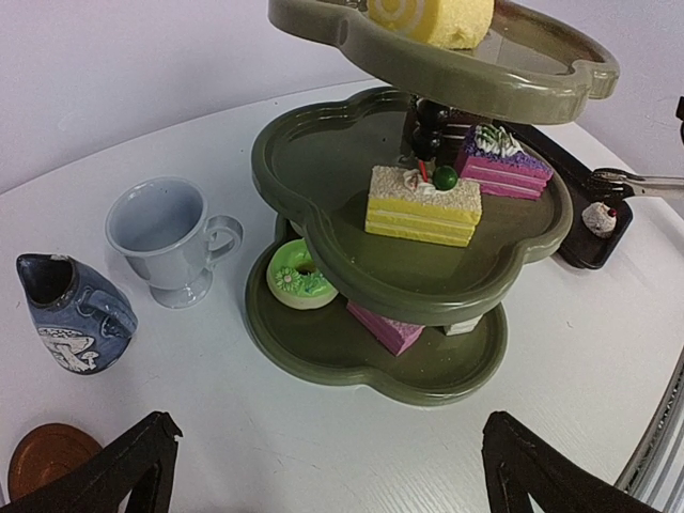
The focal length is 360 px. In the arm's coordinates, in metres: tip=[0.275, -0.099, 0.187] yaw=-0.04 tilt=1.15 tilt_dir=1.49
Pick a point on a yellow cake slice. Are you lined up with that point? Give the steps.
Yellow cake slice: at (407, 208)
Going straight down, the gripper lands at: (308, 481)
Gap right in the picture ≈ 0.045 m
Gap up in the picture ≈ 0.126 m
Picture right, in the arm's axes = (cos(yaw), sin(yaw)) = (cos(-0.04), sin(-0.04)) = (0.999, -0.040)
Picture up, in the arm's axes = (-sin(yaw), cos(yaw)) = (0.040, 0.999)
Move = gap right · picture right + gap up · picture up = 0.045 · (0.999, -0.040) + 0.126 · (0.040, 0.999) = (0.050, 0.124) m
New position = tip + move = (0.275, -0.099) + (0.050, 0.124) = (0.325, 0.025) m
Distance to move = √(0.050² + 0.124²) = 0.134 m
Lined up (within 0.02 m)? 0.134 ≥ 0.02, so no
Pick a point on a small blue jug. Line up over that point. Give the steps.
Small blue jug: at (83, 317)
Going straight down, the gripper lands at: (308, 481)
Gap right in the picture ≈ -0.183 m
Gap up in the picture ≈ 0.092 m
Picture right, in the arm's axes = (cos(yaw), sin(yaw)) = (cos(-0.04), sin(-0.04)) = (0.999, -0.040)
Picture up, in the arm's axes = (-sin(yaw), cos(yaw)) = (0.040, 0.999)
Move = gap right · picture right + gap up · picture up = -0.183 · (0.999, -0.040) + 0.092 · (0.040, 0.999) = (-0.179, 0.099) m
New position = tip + move = (0.275, -0.099) + (-0.179, 0.099) = (0.096, 0.000) m
Distance to move = √((-0.179)² + 0.099²) = 0.205 m
Lined up before moving (within 0.02 m)? 0.205 ≥ 0.02, so no
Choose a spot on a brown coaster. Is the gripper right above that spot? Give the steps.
Brown coaster: at (53, 449)
Going straight down, the gripper lands at: (308, 481)
Gap right in the picture ≈ -0.215 m
Gap up in the picture ≈ -0.012 m (measured in the arm's xy plane; from this camera angle, the point appears above the landing spot)
Picture right, in the arm's axes = (cos(yaw), sin(yaw)) = (cos(-0.04), sin(-0.04)) = (0.999, -0.040)
Picture up, in the arm's axes = (-sin(yaw), cos(yaw)) = (0.040, 0.999)
Move = gap right · picture right + gap up · picture up = -0.215 · (0.999, -0.040) + (-0.012) · (0.040, 0.999) = (-0.215, -0.003) m
New position = tip + move = (0.275, -0.099) + (-0.215, -0.003) = (0.060, -0.102) m
Distance to move = √((-0.215)² + (-0.003)²) = 0.215 m
Lined up (within 0.02 m)? 0.215 ≥ 0.02, so no
